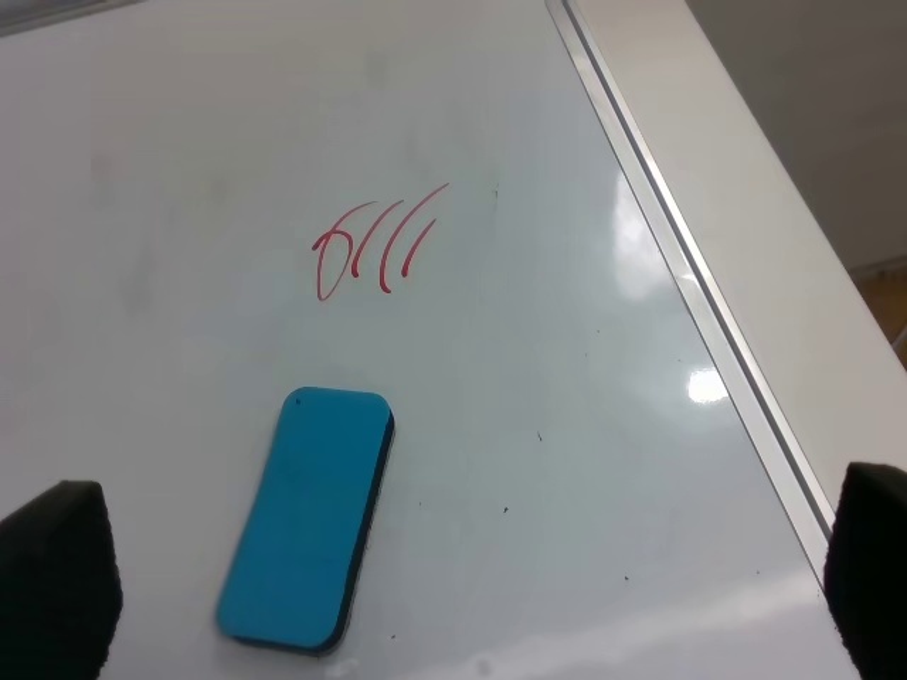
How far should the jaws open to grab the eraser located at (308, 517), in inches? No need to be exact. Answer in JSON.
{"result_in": 2}
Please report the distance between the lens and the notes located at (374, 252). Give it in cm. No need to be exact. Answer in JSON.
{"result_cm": 48}
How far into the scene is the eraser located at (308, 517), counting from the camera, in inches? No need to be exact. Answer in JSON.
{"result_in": 15}
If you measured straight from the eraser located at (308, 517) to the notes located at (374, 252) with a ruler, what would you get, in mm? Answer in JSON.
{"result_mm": 165}
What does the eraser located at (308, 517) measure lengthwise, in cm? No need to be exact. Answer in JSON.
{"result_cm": 12}
